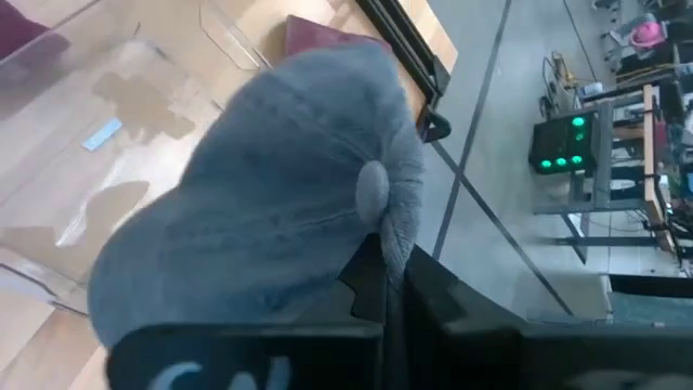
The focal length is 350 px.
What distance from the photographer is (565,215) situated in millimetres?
3123

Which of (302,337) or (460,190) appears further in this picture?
(460,190)

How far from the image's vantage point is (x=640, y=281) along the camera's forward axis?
3.871m

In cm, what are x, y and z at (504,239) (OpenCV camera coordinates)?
(123.9, 34.8, 276.7)

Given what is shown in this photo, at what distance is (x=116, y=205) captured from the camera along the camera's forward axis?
0.338 m

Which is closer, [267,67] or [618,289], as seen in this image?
[267,67]

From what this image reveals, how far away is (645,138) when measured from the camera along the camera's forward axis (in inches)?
113.73

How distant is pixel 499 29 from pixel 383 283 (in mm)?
3643

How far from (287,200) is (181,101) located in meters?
0.329

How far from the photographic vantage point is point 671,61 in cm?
377.4

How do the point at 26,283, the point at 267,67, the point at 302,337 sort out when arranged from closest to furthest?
the point at 302,337, the point at 26,283, the point at 267,67

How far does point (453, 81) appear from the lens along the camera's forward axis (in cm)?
250.4

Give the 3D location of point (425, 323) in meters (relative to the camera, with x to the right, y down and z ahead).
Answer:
(0.015, 0.024, 0.065)

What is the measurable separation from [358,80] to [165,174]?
324 millimetres

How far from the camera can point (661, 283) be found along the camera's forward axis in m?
3.734

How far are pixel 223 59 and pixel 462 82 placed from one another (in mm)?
2468

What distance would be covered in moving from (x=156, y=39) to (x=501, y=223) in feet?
9.267

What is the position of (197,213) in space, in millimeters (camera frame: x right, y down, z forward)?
(-57, 7, 135)

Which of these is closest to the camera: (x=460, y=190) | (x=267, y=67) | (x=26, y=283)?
(x=26, y=283)

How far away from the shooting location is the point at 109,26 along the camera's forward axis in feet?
1.142

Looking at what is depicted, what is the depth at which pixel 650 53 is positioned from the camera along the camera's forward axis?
3.965 m

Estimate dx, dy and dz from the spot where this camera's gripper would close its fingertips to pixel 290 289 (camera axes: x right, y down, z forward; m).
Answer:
(-0.029, 0.013, 0.008)

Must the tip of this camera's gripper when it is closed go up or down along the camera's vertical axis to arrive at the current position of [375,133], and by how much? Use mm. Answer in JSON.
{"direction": "up", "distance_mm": 37}

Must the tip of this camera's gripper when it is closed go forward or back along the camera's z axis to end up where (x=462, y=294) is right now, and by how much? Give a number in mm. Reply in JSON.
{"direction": "back", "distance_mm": 41}

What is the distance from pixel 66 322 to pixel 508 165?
10.262 ft

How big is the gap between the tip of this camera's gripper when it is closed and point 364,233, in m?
0.009

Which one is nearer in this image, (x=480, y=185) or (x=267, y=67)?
(x=267, y=67)
